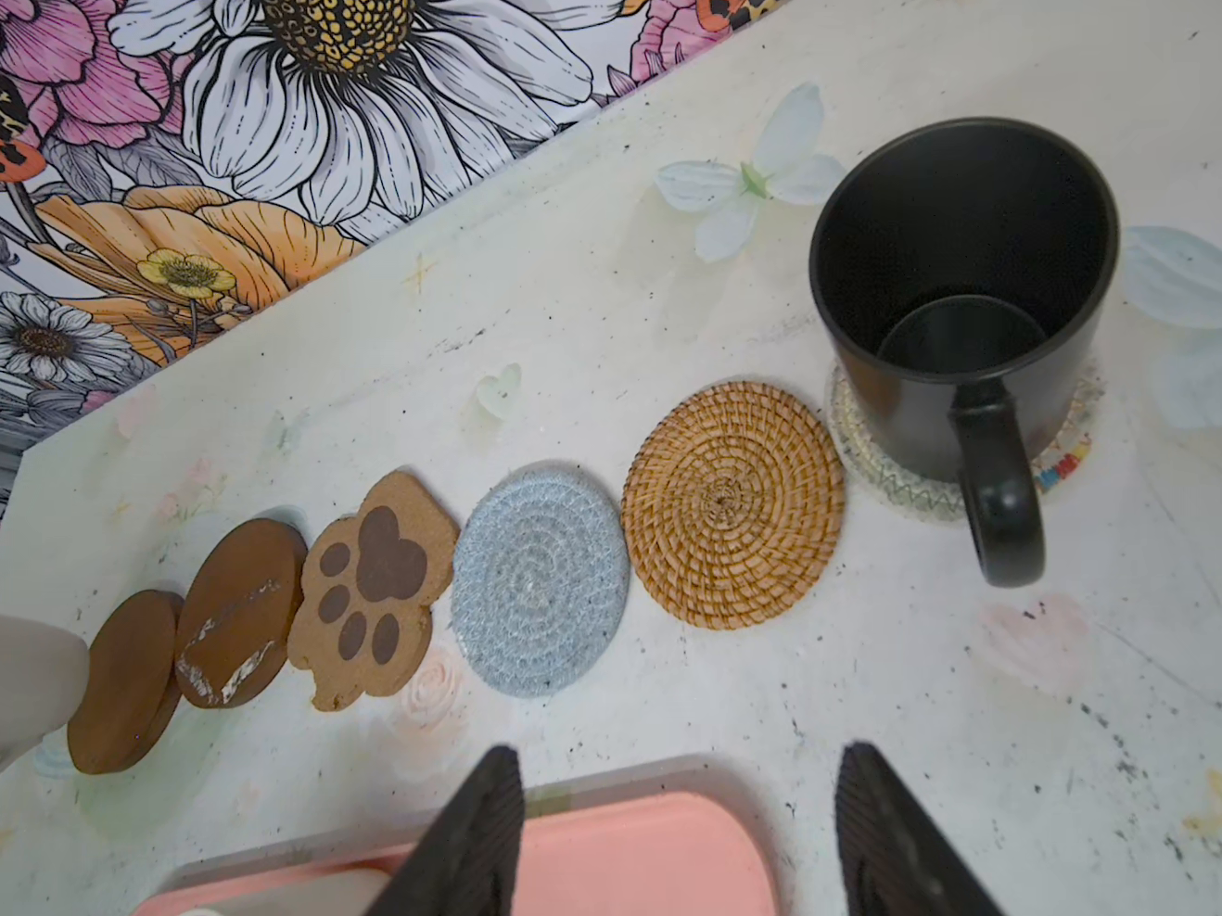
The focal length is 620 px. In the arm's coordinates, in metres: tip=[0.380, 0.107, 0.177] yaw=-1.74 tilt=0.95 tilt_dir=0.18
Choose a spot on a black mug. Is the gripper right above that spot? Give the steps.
Black mug: pixel (970, 234)
Going straight down, the gripper lands at: (864, 736)
Gap right in the image ≈ 0.066 m
Gap up in the image ≈ 0.154 m
Image right, in the arm's axes = (cos(yaw), sin(yaw)) = (cos(-1.74), sin(-1.74)) = (-0.168, -0.986)
Image up, in the arm's axes = (-sin(yaw), cos(yaw)) = (0.986, -0.168)
Move = gap right · image right + gap up · image up = 0.066 · (-0.168, -0.986) + 0.154 · (0.986, -0.168) = (0.141, -0.091) m
New position = tip + move = (0.380, 0.107) + (0.141, -0.091) = (0.521, 0.016) m
Distance to move = √(0.141² + (-0.091)²) = 0.168 m
Lined up (within 0.02 m)? 0.168 ≥ 0.02, so no
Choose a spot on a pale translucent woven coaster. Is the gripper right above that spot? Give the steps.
Pale translucent woven coaster: pixel (921, 496)
Going straight down, the gripper lands at: (864, 736)
Gap right in the image ≈ 0.033 m
Gap up in the image ≈ 0.082 m
Image right, in the arm's axes = (cos(yaw), sin(yaw)) = (cos(-1.74), sin(-1.74)) = (-0.168, -0.986)
Image up, in the arm's axes = (-sin(yaw), cos(yaw)) = (0.986, -0.168)
Move = gap right · image right + gap up · image up = 0.033 · (-0.168, -0.986) + 0.082 · (0.986, -0.168) = (0.075, -0.046) m
New position = tip + move = (0.380, 0.107) + (0.075, -0.046) = (0.455, 0.061) m
Distance to move = √(0.075² + (-0.046)²) = 0.088 m
Lined up (within 0.02 m)? 0.088 ≥ 0.02, so no
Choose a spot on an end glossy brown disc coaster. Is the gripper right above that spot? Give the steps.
End glossy brown disc coaster: pixel (735, 477)
Going straight down, the gripper lands at: (864, 736)
Gap right in the image ≈ -0.046 m
Gap up in the image ≈ 0.101 m
Image right, in the arm's axes = (cos(yaw), sin(yaw)) = (cos(-1.74), sin(-1.74)) = (-0.168, -0.986)
Image up, in the arm's axes = (-sin(yaw), cos(yaw)) = (0.986, -0.168)
Move = gap right · image right + gap up · image up = -0.046 · (-0.168, -0.986) + 0.101 · (0.986, -0.168) = (0.107, 0.028) m
New position = tip + move = (0.380, 0.107) + (0.107, 0.028) = (0.487, 0.135) m
Distance to move = √(0.107² + 0.028²) = 0.111 m
Lined up (within 0.02 m)? 0.111 ≥ 0.02, so no
